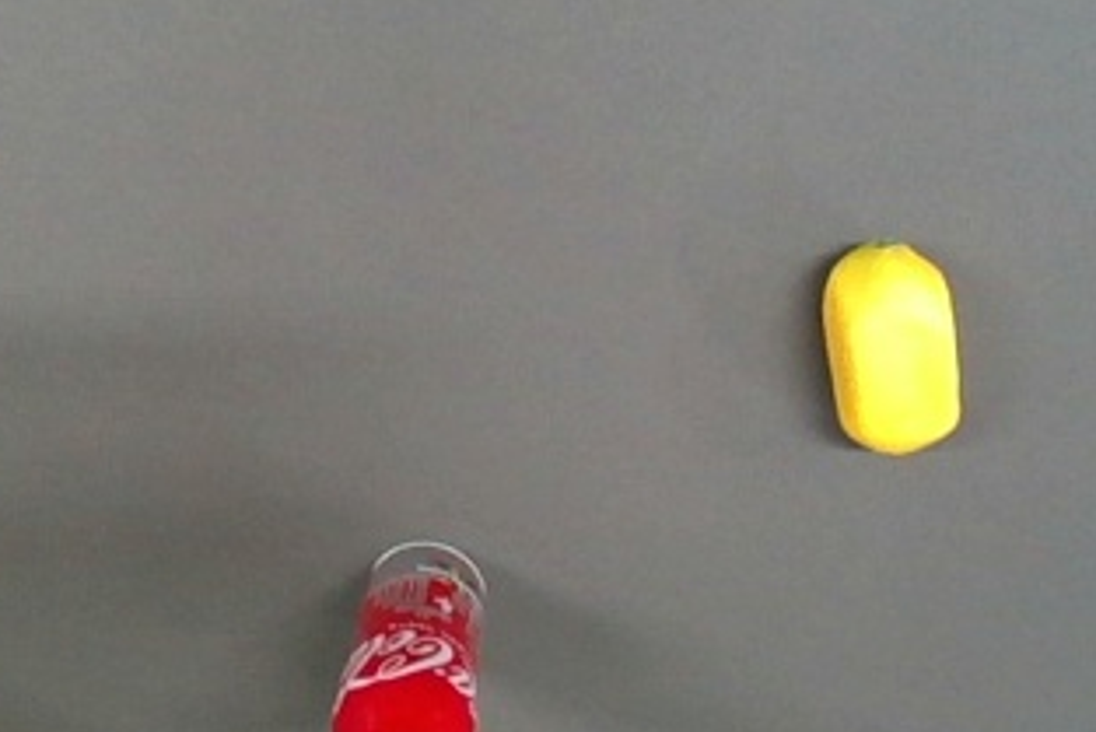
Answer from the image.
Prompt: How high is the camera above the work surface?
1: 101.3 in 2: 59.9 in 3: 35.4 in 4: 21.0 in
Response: 4

